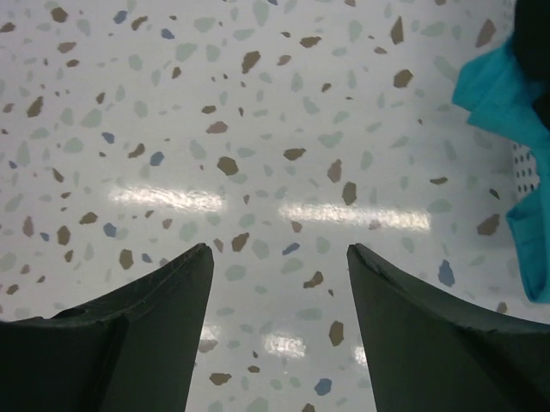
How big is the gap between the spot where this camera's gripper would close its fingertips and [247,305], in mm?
163

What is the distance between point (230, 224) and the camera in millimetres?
306

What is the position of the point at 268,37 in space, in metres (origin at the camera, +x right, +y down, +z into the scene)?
(-0.013, -0.165, 0.318)

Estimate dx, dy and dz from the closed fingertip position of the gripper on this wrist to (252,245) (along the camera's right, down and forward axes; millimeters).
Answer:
(-25, 13, 152)

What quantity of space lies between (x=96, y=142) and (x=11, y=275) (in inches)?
6.16

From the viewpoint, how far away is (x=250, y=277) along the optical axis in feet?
0.979

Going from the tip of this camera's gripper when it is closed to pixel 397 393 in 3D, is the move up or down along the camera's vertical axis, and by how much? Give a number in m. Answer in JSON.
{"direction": "down", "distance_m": 0.031}

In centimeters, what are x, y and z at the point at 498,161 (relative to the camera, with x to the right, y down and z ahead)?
(18.1, -4.1, 27.9)

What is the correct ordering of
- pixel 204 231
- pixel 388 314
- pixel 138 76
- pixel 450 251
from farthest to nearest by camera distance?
pixel 138 76, pixel 204 231, pixel 450 251, pixel 388 314

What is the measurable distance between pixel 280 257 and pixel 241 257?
0.035m

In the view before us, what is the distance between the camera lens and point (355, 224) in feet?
0.954

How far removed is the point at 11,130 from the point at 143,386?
38.6cm

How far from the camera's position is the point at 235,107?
316 millimetres

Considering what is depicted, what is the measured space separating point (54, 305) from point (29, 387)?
1.097ft

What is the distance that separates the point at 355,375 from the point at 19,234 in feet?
1.139

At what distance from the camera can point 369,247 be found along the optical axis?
0.942 feet

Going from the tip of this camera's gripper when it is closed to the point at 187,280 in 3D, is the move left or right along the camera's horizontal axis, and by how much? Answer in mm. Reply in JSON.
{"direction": "left", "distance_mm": 30}

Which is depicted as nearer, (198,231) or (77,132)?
(198,231)

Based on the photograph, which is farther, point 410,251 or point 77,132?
point 77,132

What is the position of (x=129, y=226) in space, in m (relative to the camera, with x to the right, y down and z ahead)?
(-0.144, 0.014, 0.319)

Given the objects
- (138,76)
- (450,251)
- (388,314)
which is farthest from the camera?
(138,76)

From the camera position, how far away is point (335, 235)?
292 millimetres

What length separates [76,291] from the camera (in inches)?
12.59

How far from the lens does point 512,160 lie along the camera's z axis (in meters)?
0.266

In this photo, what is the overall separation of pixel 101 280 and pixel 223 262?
0.121 meters

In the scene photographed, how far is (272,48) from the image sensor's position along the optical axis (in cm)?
31.7

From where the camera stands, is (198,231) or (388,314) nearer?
(388,314)
